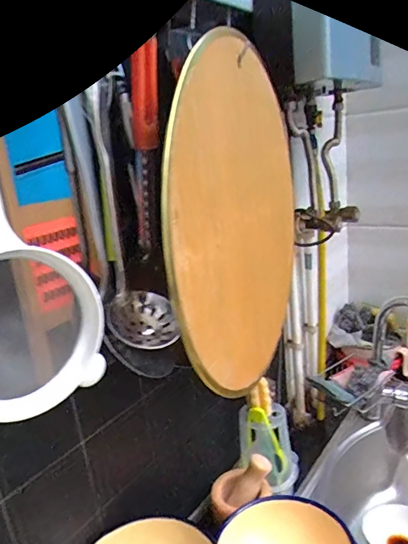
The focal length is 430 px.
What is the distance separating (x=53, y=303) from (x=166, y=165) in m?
0.180

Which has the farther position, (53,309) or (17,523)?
(17,523)

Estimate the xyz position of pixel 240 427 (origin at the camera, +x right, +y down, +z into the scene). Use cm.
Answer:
(6.9, 29.2, 80.2)

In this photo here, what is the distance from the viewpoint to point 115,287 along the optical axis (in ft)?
1.379

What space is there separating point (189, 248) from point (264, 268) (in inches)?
9.41

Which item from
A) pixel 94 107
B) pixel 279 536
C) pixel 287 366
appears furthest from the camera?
pixel 287 366

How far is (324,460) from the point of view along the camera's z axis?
1050 millimetres

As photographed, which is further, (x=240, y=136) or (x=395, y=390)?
(x=395, y=390)

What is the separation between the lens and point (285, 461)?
0.817 metres

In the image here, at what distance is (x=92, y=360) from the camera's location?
13.51 inches

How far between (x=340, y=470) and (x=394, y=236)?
1.994 feet

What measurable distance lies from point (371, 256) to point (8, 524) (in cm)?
110.8

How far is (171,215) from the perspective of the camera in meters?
0.383

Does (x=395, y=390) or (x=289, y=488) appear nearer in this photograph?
(x=289, y=488)

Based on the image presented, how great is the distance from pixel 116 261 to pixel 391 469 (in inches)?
40.24

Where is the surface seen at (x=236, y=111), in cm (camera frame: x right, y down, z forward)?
(3.8, -19.0, 50.3)

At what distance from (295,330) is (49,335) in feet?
2.188

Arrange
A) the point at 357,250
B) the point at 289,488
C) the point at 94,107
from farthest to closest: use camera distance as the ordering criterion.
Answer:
the point at 357,250
the point at 289,488
the point at 94,107

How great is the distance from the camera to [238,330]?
542 millimetres

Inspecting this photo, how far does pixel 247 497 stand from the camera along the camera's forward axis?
723mm

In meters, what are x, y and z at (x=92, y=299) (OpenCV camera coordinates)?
(-0.088, 0.021, 0.336)

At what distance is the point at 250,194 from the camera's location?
541 mm

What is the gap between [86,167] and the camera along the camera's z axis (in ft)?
1.184
